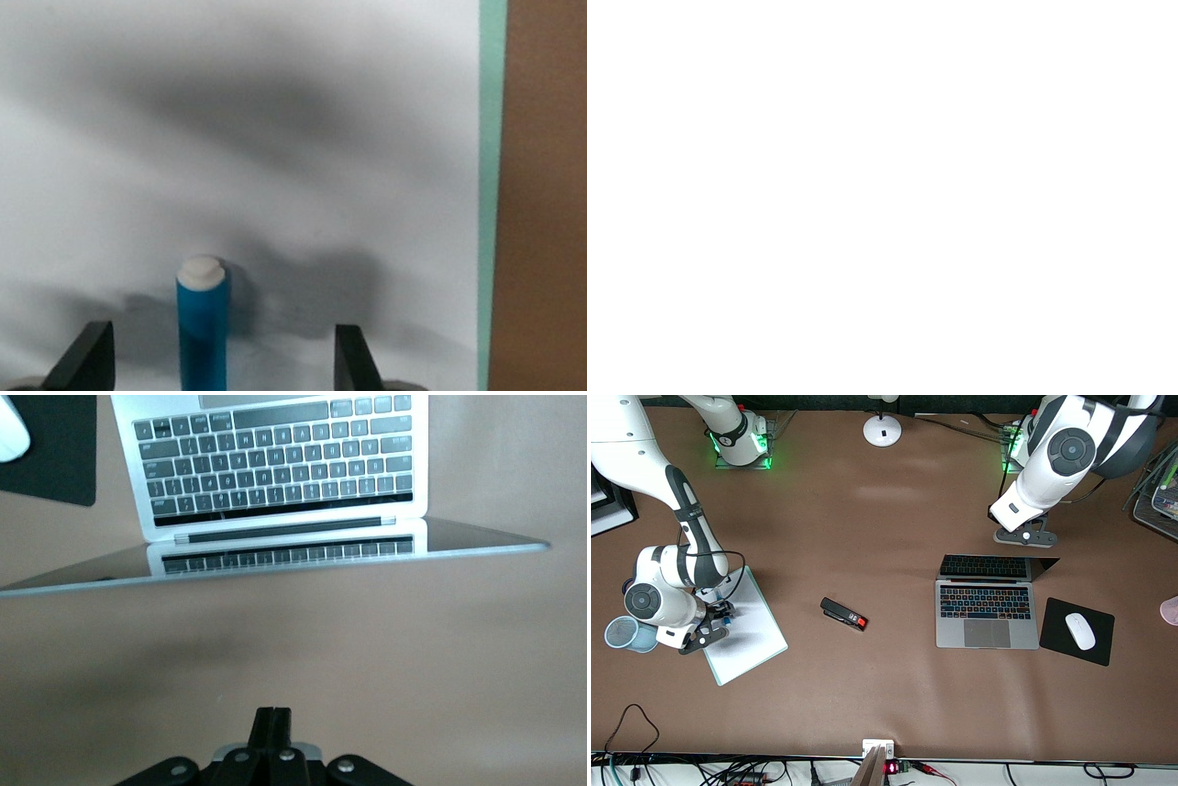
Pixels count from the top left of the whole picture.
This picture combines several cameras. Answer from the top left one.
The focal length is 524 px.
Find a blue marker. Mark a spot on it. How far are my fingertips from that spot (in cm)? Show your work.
Where the fingertips would meet: at (228, 348), depth ≈ 16.4 cm
Blue marker: at (201, 373), depth ≈ 17.1 cm
Ahead = object depth - fingertip depth = 17.1 - 16.4 = 0.7 cm
Right of the fingertips ≈ -0.9 cm
Down from the fingertips ≈ 1.1 cm
Distance = sqrt(ahead^2 + right^2 + down^2) = sqrt(0.7^2 + (-0.9)^2 + 1.1^2) = 1.6 cm
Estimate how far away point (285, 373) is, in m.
0.18
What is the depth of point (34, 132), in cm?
16.3
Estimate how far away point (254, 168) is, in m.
0.17
